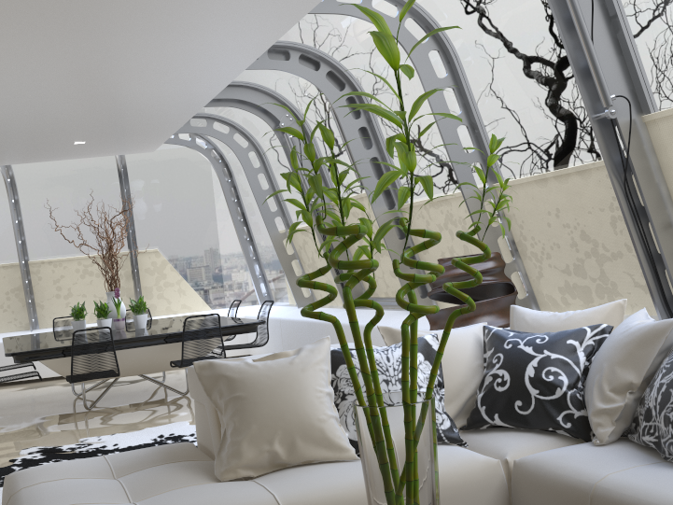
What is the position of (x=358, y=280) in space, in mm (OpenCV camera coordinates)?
(53, 67, 1994)

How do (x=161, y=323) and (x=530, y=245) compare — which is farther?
(x=161, y=323)

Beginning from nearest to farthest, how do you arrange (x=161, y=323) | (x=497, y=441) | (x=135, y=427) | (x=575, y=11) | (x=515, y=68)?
(x=497, y=441) → (x=575, y=11) → (x=515, y=68) → (x=135, y=427) → (x=161, y=323)

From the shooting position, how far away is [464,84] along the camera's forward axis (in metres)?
6.22

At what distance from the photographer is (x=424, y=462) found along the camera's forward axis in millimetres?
1953

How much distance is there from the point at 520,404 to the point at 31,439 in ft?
16.7

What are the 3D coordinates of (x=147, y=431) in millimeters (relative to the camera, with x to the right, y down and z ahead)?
(-1601, 1514, 6903)

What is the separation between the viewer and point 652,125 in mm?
4745

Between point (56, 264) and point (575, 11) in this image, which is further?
point (56, 264)

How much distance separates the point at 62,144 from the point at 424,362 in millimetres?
6745

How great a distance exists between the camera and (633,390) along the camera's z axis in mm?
3183

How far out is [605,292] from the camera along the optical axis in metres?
5.66

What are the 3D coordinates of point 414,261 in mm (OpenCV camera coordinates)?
(194, 23, 2073)

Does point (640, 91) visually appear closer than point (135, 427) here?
Yes

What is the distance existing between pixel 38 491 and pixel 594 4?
12.5ft

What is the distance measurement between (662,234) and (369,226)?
3.20 meters

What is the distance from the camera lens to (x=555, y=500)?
9.75 feet

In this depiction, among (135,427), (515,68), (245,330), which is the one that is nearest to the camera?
(515,68)

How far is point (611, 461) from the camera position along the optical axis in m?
2.97

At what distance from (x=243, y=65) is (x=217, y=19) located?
129 centimetres

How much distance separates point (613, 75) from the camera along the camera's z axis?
15.6 feet

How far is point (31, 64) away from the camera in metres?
5.82

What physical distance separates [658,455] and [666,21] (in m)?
2.50
